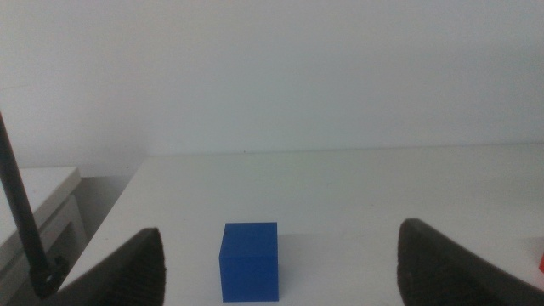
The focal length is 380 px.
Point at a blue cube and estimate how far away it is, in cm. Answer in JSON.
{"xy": [251, 261], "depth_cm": 32.0}
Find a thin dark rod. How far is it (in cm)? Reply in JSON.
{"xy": [20, 212], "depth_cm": 40.7}
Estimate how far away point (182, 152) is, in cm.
64.5
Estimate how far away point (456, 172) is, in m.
0.563
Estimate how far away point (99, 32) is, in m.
0.564
